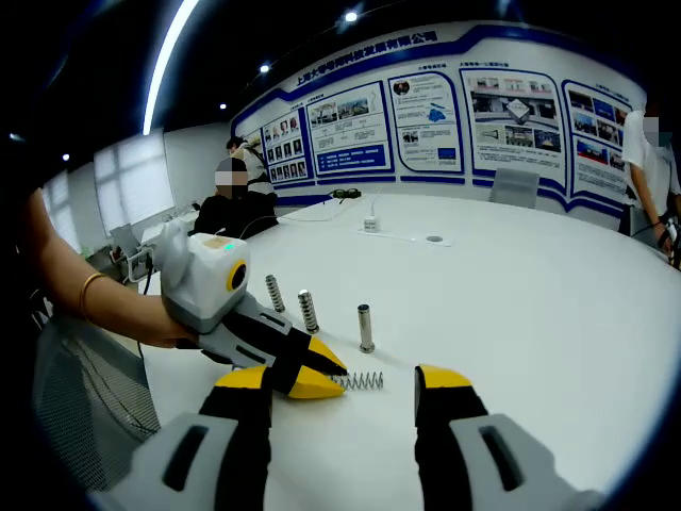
Question: Distance of the bare metal pin at pixel 365,327 from the lens?
Answer: 8.5 inches

Question: Distance of the point at 464,128 from the lens?
Answer: 61.7 inches

Question: Distance of the point at 377,419 from the lens?
Answer: 6.1 inches

